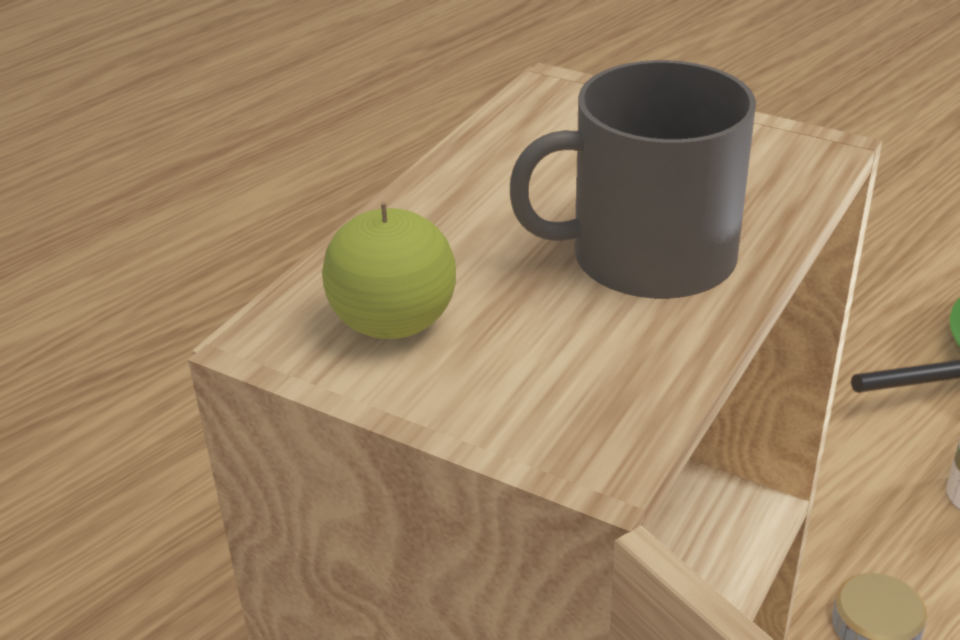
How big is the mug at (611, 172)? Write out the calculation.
Real span: about 11.5 cm
Opposite edges: (516, 161), (745, 189)
Span in pixels = sqrt((745 - 516)^2 + (189 - 161)^2) = 231 px
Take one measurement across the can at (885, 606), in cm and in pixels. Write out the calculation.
Real span: about 8.6 cm
Opposite edges: (834, 606), (925, 606)
Span in pixels = 925 - 834 = 91 px
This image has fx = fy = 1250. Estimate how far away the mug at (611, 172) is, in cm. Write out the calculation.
Depth = focal length * real span / span in pixels = 1250 * 11.5 / 231 = 62.2 cm
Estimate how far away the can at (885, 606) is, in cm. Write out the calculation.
Depth = focal length * real span / span in pixels = 1250 * 8.6 / 91 = 118.1 cm
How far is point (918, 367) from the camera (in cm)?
144.2
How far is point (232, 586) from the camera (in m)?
1.287
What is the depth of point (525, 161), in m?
0.619
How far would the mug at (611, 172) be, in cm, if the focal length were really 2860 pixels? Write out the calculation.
Depth = focal length * real span / span in pixels = 2860 * 11.5 / 231 = 142.4 cm
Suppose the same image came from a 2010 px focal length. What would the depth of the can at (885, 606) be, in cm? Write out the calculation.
Depth = focal length * real span / span in pixels = 2010 * 8.6 / 91 = 190.0 cm
